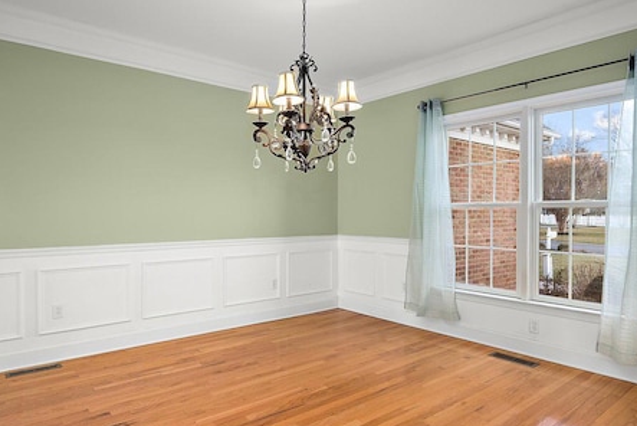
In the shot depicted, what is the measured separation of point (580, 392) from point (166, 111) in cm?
409

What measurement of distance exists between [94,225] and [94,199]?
227 millimetres

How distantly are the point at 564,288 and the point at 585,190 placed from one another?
84 cm

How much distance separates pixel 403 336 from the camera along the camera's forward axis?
469 centimetres

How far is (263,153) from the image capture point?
5204 mm

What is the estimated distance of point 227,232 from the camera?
16.1 ft

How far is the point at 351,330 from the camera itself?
488 centimetres

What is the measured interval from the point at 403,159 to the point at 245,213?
1.83 meters

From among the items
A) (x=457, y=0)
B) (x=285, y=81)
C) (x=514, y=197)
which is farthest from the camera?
(x=514, y=197)

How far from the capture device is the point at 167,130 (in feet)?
14.6

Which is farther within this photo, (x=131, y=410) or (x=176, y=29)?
(x=176, y=29)

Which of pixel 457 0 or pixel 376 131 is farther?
pixel 376 131

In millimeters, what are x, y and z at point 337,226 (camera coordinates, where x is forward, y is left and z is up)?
(5977, -223, -174)

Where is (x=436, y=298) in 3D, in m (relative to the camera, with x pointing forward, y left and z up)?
(4.73, -1.15, -0.85)

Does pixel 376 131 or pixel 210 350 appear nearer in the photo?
pixel 210 350

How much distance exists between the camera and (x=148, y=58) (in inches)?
167

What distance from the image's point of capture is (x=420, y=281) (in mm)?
4858

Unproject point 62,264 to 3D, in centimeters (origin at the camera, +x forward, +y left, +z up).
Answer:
(379, 215, -43)

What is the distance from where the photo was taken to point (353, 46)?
4437 mm

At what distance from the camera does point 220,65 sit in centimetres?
475

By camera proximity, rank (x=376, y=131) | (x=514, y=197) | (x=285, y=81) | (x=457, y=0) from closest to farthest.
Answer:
(x=285, y=81) < (x=457, y=0) < (x=514, y=197) < (x=376, y=131)

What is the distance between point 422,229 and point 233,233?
6.43ft

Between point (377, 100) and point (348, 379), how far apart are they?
127 inches
